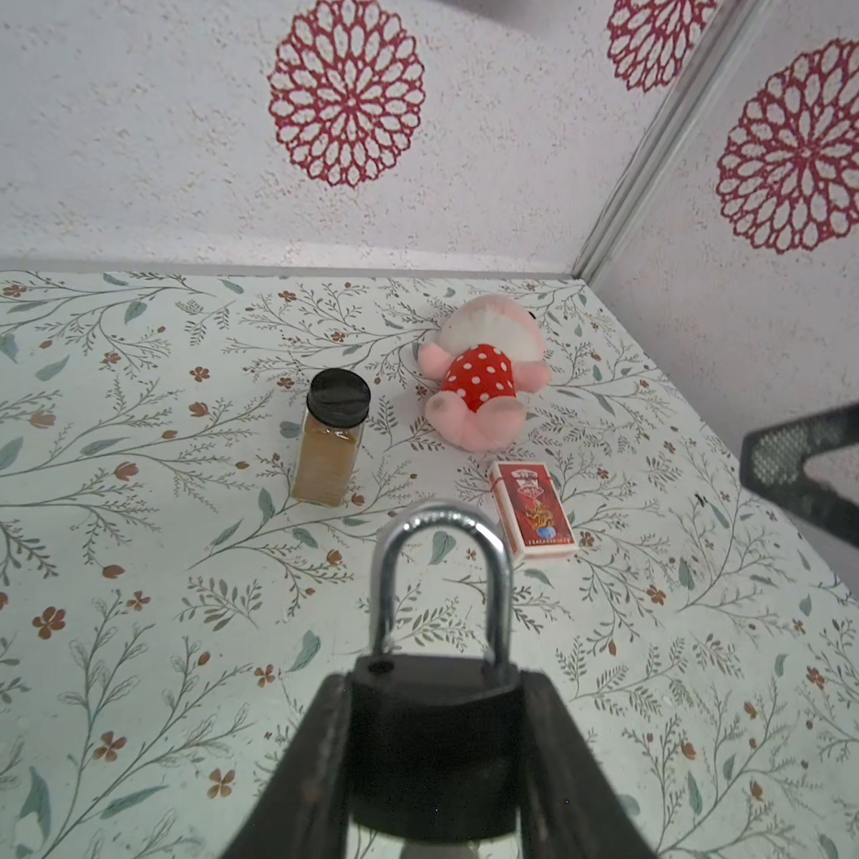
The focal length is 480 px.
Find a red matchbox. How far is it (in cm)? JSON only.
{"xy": [532, 509], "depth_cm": 43.4}
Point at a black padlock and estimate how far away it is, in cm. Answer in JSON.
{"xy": [432, 751], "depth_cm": 8.0}
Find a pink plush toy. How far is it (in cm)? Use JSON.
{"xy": [484, 371], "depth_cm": 46.2}
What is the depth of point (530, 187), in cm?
68.7
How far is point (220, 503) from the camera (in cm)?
36.7
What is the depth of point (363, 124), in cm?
53.2
